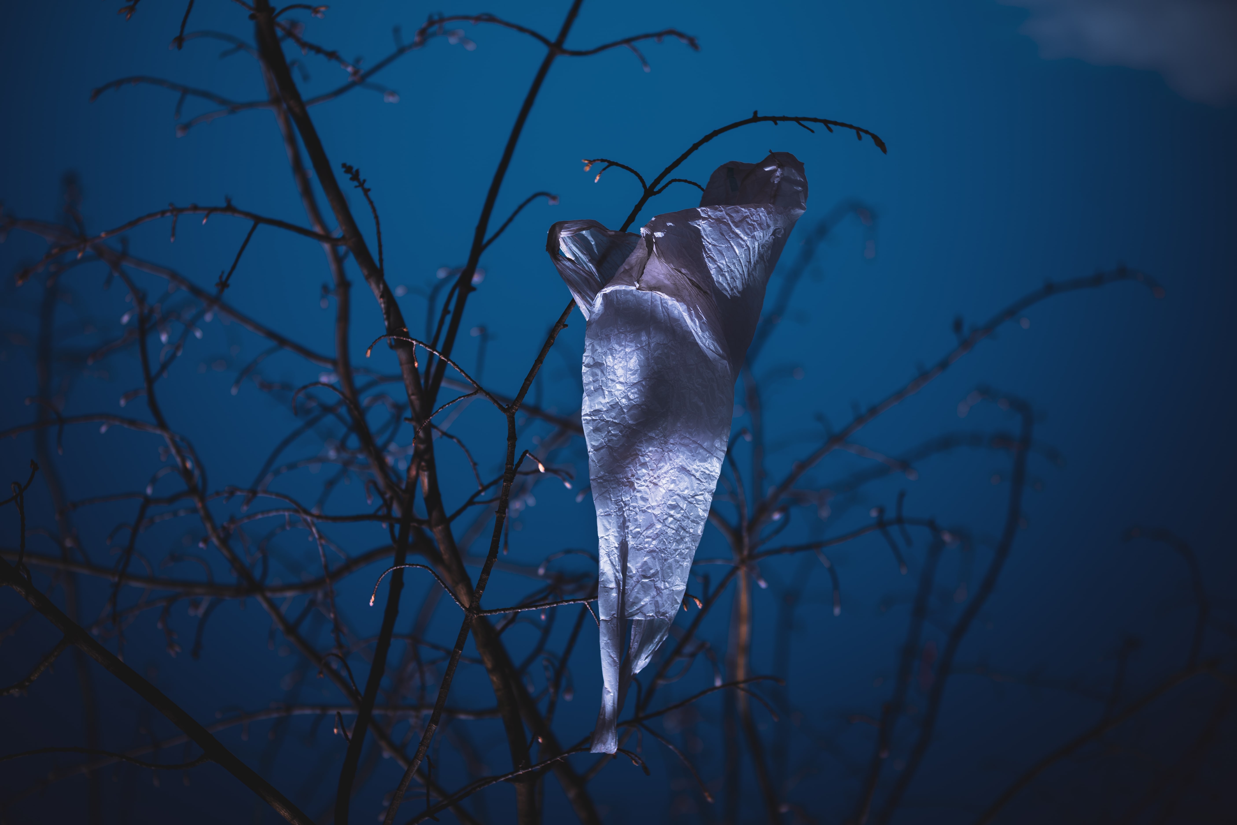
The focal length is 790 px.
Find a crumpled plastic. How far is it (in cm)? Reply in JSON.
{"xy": [664, 390], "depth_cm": 40.0}
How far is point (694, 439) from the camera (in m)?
0.402
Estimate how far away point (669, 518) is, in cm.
39.9
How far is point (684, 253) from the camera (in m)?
0.397
